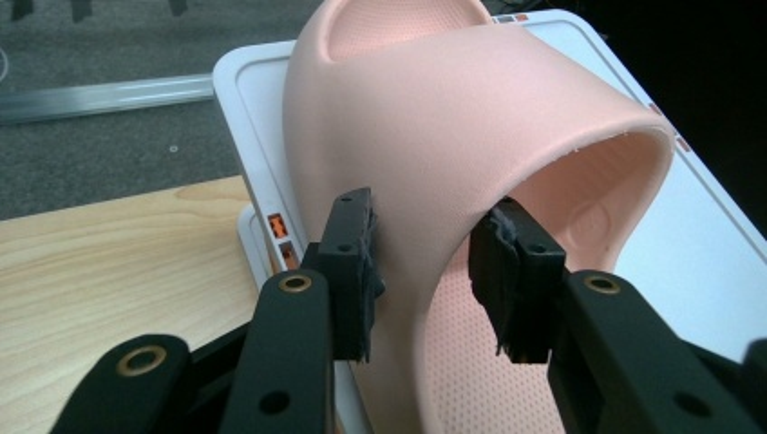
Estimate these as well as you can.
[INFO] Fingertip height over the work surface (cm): 21.1
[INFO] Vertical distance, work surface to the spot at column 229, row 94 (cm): 16.9
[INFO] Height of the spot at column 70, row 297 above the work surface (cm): 0.0
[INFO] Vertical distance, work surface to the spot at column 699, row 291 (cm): 17.0
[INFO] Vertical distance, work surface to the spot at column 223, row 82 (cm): 16.9
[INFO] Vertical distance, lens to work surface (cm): 31.0
